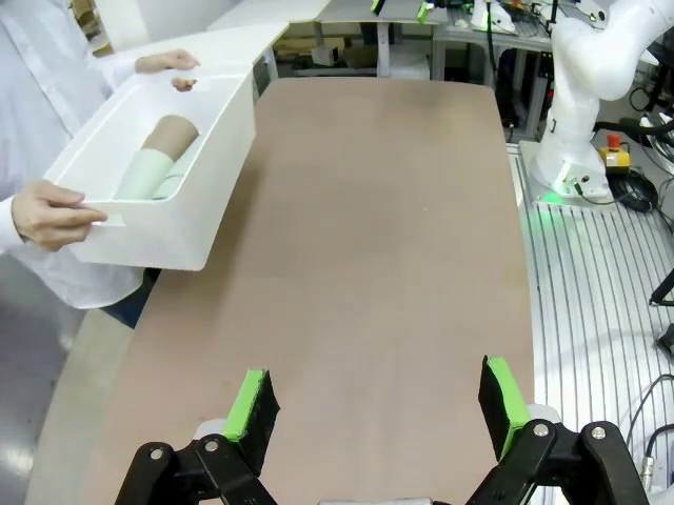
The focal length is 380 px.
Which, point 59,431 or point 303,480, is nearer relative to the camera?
point 303,480

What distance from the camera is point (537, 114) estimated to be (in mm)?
1793

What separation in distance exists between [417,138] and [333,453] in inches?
24.56

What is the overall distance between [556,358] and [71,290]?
912 mm

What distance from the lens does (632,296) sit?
63.5cm

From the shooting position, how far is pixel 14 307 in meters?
1.76

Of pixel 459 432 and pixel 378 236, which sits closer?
pixel 459 432

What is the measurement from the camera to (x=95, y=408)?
4.547 ft

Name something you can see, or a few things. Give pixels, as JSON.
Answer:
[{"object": "cups", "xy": [156, 162]}]

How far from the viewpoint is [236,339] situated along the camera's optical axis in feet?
1.74

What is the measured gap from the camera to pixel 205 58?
125.1 centimetres

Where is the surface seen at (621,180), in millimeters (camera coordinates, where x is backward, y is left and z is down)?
(-804, -755, -208)

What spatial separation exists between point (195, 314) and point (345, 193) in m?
0.34

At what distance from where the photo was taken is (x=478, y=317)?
1.687 feet

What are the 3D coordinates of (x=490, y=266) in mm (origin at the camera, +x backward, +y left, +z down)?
(-561, -237, 12)

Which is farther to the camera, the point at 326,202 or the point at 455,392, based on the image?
the point at 326,202

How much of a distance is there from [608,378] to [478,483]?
370 millimetres

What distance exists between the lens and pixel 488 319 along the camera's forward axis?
51.0 cm
